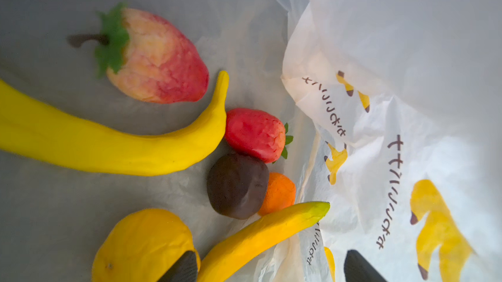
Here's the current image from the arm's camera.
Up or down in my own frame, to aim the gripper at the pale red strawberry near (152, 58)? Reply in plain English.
To aim directly at the pale red strawberry near (152, 58), the end effector must shift, in its own frame, up.
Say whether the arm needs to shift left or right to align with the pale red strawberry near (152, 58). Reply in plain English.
The pale red strawberry near (152, 58) lies to the gripper's left.
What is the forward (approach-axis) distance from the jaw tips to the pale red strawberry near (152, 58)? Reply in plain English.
Measured along the approach axis, the fingertips are short of the pale red strawberry near (152, 58) by 6.9 cm.
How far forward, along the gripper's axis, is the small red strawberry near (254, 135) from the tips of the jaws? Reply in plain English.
Along the gripper's pointing direction, the small red strawberry near (254, 135) lies ahead of the fingertips by 11.8 cm.
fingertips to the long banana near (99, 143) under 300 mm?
Yep
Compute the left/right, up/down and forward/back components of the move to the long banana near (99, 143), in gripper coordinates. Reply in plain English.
In the end effector's own frame, reaching the long banana near (99, 143) takes a move of 9.7 cm left, 4.4 cm up and 3.9 cm forward.
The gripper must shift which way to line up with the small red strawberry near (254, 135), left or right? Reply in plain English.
The small red strawberry near (254, 135) lies to the gripper's left.
